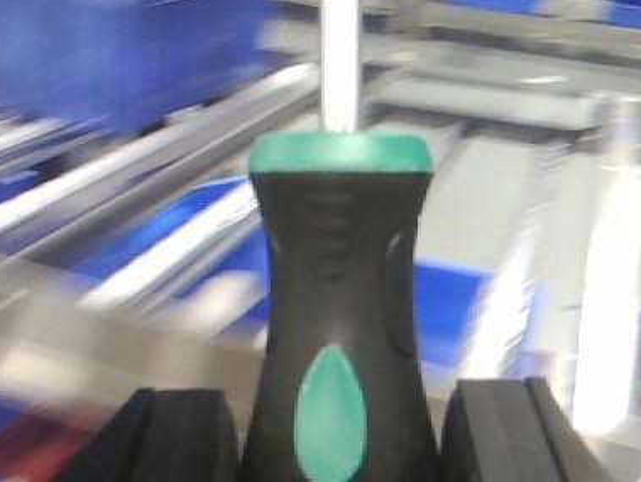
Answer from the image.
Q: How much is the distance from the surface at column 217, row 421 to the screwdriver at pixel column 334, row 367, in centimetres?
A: 1.6
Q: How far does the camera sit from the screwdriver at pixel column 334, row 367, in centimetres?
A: 10.8
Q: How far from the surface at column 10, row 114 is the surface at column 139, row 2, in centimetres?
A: 22.2
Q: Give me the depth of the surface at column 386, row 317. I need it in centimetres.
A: 11.2
